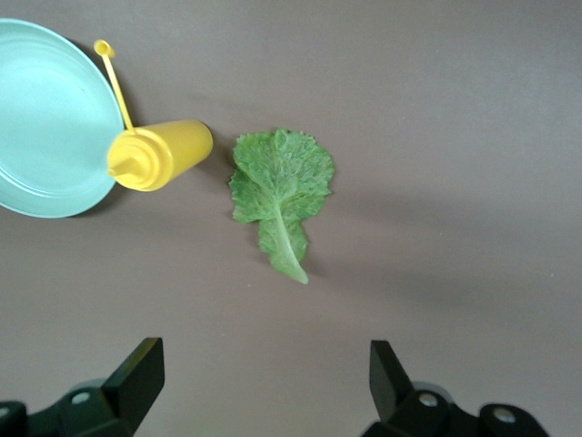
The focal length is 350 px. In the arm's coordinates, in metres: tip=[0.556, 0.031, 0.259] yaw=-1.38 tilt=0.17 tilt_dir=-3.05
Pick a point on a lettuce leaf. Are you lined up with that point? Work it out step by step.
Lettuce leaf: at (280, 188)
Where the gripper would land: (284, 212)
Error right in the image ≈ -0.004 m
Error up in the image ≈ 0.028 m
Image right, in the arm's axes = (cos(yaw), sin(yaw)) = (cos(-1.38), sin(-1.38)) = (0.190, -0.982)
Image up, in the arm's axes = (-sin(yaw), cos(yaw)) = (0.982, 0.190)
Move = error right · image right + error up · image up = -0.004 · (0.190, -0.982) + 0.028 · (0.982, 0.190) = (0.027, 0.009) m
Goal = tip + move = (0.556, 0.031) + (0.027, 0.009) = (0.583, 0.040) m
Distance to move = √(0.027² + 0.009²) = 0.028 m
Lined up (within 0.02 m)? 0.028 ≥ 0.02, so no
